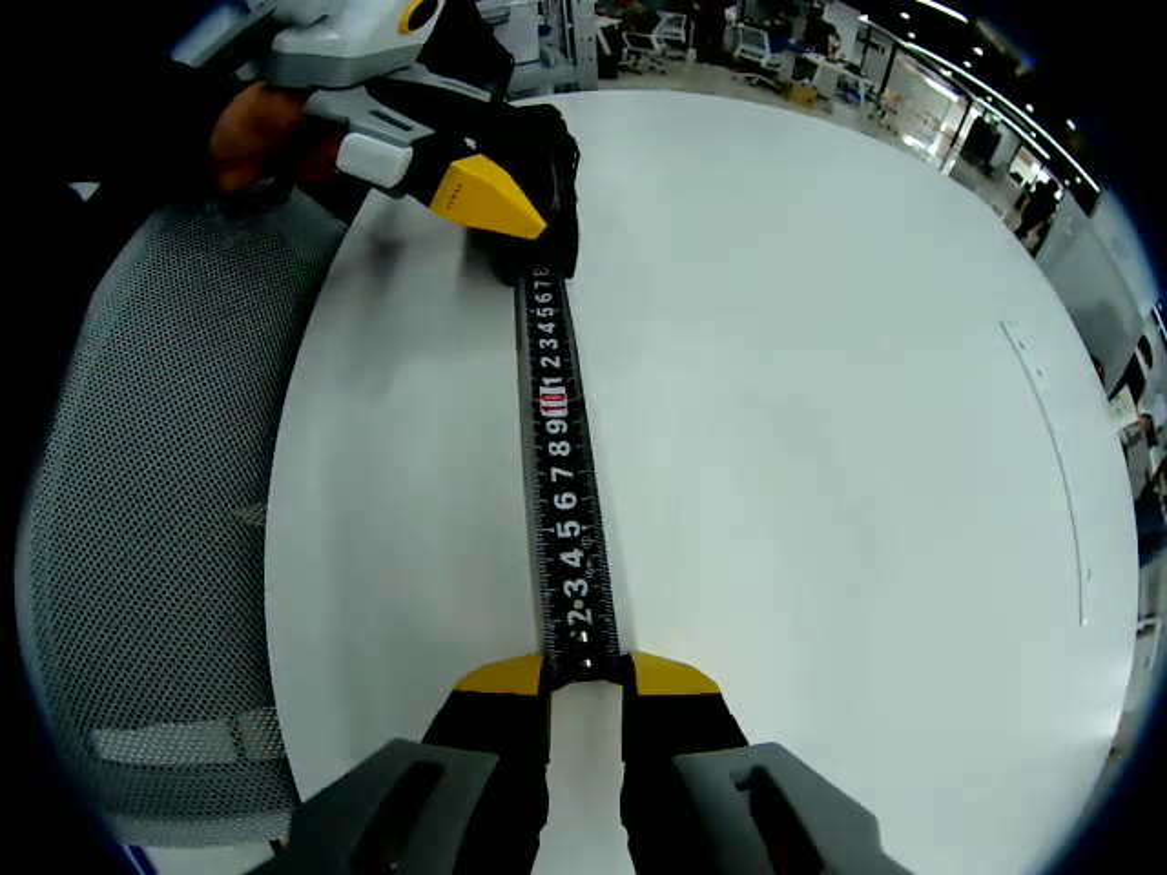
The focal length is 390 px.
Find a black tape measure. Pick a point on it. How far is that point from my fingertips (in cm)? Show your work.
Where the fingertips would meet: at (599, 639), depth ~ 12.5 cm
Black tape measure: at (580, 648), depth ~ 10.7 cm
Forward = object depth - fingertip depth = 10.7 - 12.5 = -1.8 cm
Right of the fingertips ~ -0.6 cm
Down from the fingertips ~ -0.6 cm
Straight-line distance = sqrt(forward**2 + right**2 + down**2) = sqrt((-1.8)**2 + (-0.6)**2 + (-0.6)**2) = 2.0 cm
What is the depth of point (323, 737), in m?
0.11
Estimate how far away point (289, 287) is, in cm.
20.4
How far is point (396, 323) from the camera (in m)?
0.18
